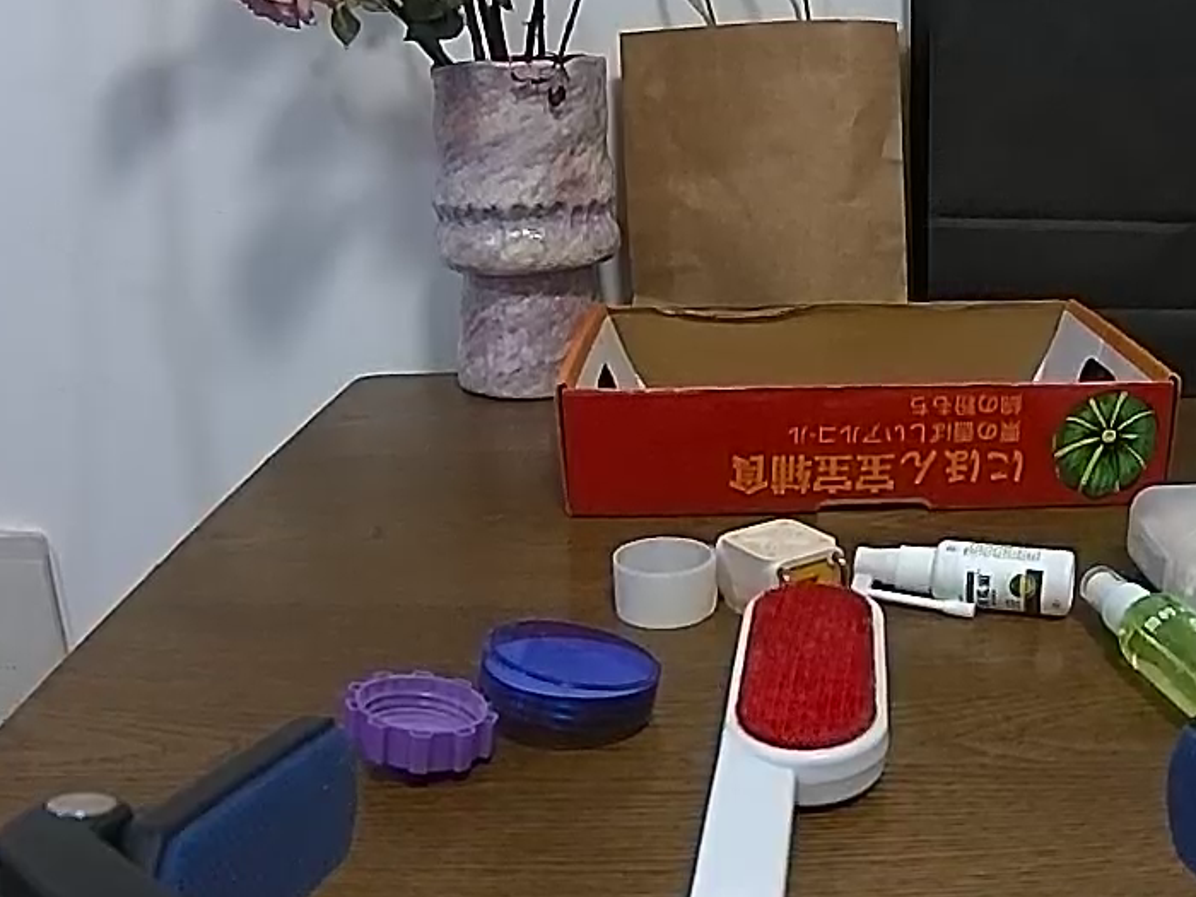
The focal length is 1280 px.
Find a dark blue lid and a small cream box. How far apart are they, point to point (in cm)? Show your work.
Dark blue lid: pixel (568, 680), depth ≈ 43.5 cm
Small cream box: pixel (776, 556), depth ≈ 53.0 cm
Difference across the image ≈ 8.1 cm
Depth difference = 53.0 − 43.5 = 9.5 cm
Total distance = √(difference across the image² + depth difference²) = √(8.1² + 9.5²) = 12.5 cm
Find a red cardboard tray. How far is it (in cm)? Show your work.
Pixel: (868, 450)
Opposite edges: (554, 413), (1179, 405)
Span in pixels = √((1179 − 554)² + (413 − 405)²) = 625 px
Actual span ≈ 32.7 cm
Depth = focal length × actual span / span in pixels = 1280 × 32.7 / 625 = 67.0 cm
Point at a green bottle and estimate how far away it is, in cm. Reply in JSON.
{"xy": [1193, 667], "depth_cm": 43.7}
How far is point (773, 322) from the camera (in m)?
0.864
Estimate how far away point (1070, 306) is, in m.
0.849
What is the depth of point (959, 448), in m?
0.656
